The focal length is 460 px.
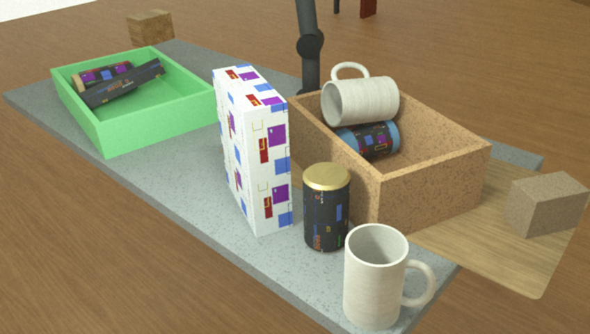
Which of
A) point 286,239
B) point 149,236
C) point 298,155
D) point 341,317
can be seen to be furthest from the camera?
point 149,236

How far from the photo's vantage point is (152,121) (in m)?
0.937

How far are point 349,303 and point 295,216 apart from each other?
217mm

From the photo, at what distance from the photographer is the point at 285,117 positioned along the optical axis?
617mm

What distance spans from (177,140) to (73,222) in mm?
1071

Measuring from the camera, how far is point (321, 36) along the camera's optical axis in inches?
38.98

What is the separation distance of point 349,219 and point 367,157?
0.152 metres

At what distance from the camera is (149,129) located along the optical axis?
3.087 ft

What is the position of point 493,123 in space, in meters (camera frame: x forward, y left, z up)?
(2.345, -1.013, 0.222)

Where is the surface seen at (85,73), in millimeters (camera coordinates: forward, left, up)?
(1097, 501, 223)

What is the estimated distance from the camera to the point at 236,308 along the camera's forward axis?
1424mm

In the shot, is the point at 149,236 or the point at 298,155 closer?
the point at 298,155

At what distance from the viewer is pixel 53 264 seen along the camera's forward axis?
5.286 feet

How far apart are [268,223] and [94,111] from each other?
0.621 meters

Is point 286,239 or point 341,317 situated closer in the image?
point 341,317

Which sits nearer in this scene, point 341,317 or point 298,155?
point 341,317

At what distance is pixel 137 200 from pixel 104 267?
37.5 cm

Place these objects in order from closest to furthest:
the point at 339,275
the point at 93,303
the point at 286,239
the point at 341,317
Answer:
the point at 341,317, the point at 339,275, the point at 286,239, the point at 93,303

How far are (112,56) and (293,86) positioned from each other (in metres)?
0.479

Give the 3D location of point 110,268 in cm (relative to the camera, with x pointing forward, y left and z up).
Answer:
(158.5, 63.7, -34.9)

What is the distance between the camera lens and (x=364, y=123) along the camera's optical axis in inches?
33.54

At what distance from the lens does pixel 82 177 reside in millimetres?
2060

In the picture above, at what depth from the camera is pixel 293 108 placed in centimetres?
81.8
